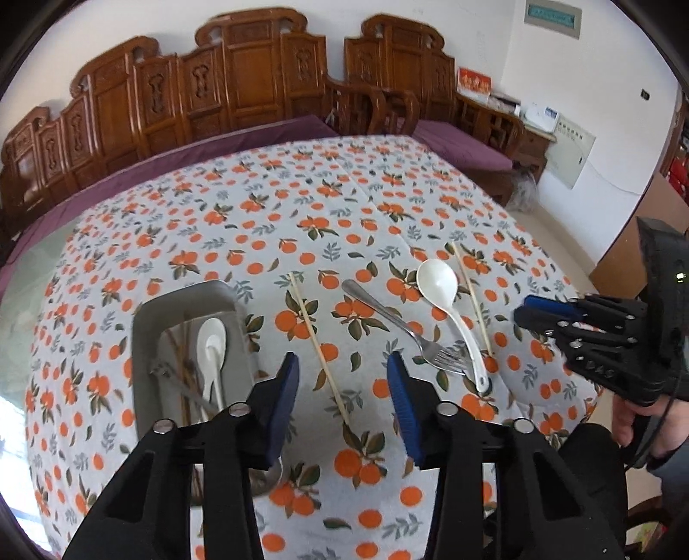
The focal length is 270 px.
> Between point (487, 345) and point (241, 227), which is nearer the lens?
point (487, 345)
> Point to a white spoon.
(212, 345)
> From this vantage point, how far off is point (561, 281)? I need it in centimetres. No need to be exact.
37 cm
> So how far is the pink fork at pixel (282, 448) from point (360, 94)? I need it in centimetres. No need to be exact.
not in this picture
> Who's closer to the camera, the metal fork at pixel (434, 352) or point (365, 445)?
point (365, 445)
> Is the distance from the camera to the grey metal tray greater than the distance to point (511, 305)? Reply YES or NO.
NO
> Is point (376, 151) nearer the camera than the chopstick at pixel (315, 340) is? Reply YES or NO.
NO
